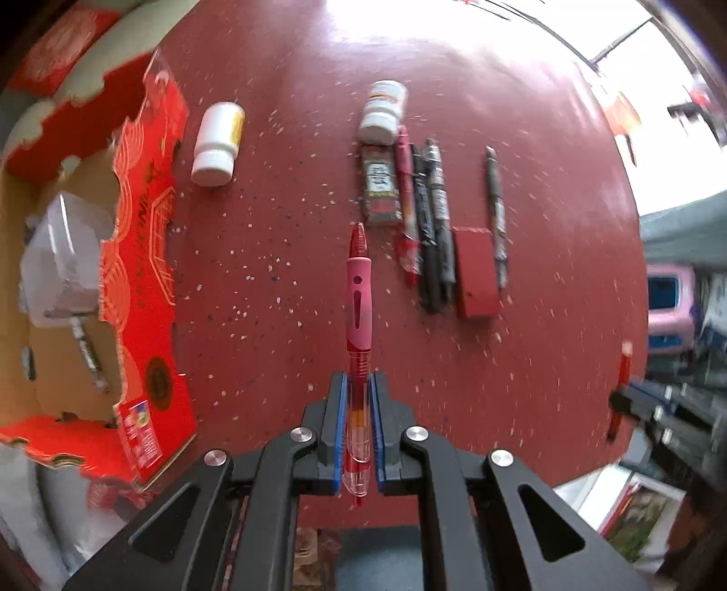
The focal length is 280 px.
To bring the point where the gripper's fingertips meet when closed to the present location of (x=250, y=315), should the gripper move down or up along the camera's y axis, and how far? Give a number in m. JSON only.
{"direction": "up", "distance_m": 0.031}

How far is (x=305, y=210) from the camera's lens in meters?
0.20

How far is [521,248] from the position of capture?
22.2 cm

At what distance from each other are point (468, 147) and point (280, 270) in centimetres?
20.7

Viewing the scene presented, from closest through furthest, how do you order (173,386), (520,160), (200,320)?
(173,386)
(200,320)
(520,160)

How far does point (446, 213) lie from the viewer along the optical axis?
8.00 inches

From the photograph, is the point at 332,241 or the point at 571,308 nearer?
the point at 332,241

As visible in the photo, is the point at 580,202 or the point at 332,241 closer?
the point at 332,241

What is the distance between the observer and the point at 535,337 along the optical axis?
221 millimetres

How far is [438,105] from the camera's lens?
0.22m

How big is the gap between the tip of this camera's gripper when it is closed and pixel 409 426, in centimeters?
4.9

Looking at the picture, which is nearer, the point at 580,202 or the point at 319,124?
the point at 319,124

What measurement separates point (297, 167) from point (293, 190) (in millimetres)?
22

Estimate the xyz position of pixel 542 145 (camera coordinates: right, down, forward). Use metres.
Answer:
(0.222, -0.197, 0.236)

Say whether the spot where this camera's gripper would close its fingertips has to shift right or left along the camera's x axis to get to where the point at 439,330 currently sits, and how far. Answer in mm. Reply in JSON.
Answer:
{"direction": "right", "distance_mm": 64}

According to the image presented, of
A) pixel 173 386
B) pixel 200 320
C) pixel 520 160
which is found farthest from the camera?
pixel 520 160

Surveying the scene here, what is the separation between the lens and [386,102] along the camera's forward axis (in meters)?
0.19

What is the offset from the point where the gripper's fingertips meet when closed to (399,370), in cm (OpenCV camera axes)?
(3.2, 1.0, 7.4)

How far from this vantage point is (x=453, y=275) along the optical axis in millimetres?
204

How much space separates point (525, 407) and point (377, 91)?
0.31m

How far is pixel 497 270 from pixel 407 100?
7.31 inches

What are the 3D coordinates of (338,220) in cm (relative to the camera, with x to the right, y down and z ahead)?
(-1.4, -6.8, 20.3)

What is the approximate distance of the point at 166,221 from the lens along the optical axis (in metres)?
0.18

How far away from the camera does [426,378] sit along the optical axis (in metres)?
0.21

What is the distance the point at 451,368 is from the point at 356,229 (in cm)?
13.9

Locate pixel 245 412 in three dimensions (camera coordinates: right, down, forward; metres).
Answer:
(-0.084, 0.076, 0.189)

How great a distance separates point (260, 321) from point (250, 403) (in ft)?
0.20
